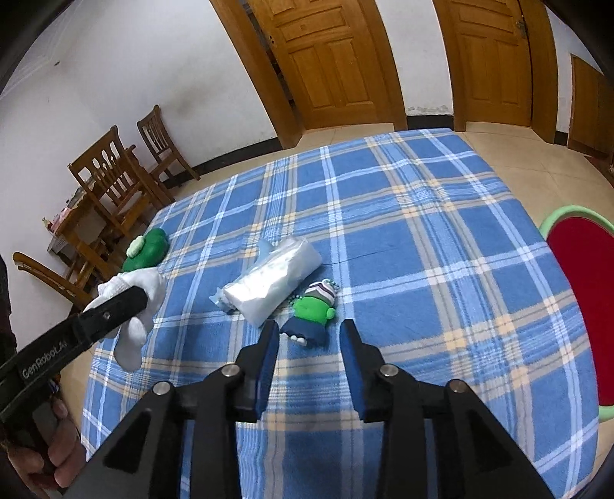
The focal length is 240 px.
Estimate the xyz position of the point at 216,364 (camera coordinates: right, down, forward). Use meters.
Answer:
(-0.071, 0.076, 0.164)

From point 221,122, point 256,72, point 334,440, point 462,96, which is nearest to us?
point 334,440

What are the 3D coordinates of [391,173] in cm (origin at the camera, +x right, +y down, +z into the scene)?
(9.1, -10.2, 23.1)

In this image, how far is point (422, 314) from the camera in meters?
0.135

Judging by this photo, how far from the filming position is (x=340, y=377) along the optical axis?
0.427 feet

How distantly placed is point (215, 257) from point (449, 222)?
0.232 m

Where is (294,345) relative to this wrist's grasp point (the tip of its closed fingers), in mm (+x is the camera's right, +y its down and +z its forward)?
(-10, 17, 25)

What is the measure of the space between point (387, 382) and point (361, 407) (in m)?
0.013

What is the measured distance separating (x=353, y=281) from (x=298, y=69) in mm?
1983

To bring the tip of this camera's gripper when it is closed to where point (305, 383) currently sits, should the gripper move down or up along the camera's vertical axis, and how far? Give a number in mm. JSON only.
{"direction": "down", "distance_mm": 36}

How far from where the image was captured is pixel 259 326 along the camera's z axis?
0.172 m

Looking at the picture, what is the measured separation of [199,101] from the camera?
4.705ft

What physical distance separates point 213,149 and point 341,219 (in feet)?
6.992

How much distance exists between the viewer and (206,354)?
172 millimetres

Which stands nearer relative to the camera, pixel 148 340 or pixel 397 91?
pixel 148 340

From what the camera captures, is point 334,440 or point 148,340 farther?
point 148,340

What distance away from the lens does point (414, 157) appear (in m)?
0.235

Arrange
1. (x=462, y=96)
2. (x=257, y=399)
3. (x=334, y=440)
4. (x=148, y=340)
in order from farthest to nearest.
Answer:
(x=462, y=96) → (x=148, y=340) → (x=334, y=440) → (x=257, y=399)

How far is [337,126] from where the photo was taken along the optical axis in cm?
172.3

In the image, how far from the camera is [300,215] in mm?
235

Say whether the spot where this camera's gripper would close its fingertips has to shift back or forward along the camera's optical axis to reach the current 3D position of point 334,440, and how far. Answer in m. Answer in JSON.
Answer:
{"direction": "back", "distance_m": 0.022}

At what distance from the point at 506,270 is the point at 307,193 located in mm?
211

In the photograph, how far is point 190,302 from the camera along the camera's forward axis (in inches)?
8.48

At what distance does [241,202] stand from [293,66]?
183.7cm

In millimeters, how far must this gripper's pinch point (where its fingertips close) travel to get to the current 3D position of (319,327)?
16

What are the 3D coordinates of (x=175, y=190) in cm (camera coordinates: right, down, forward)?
(-143.1, -83.0, 216.9)

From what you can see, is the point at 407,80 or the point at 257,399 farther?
the point at 407,80
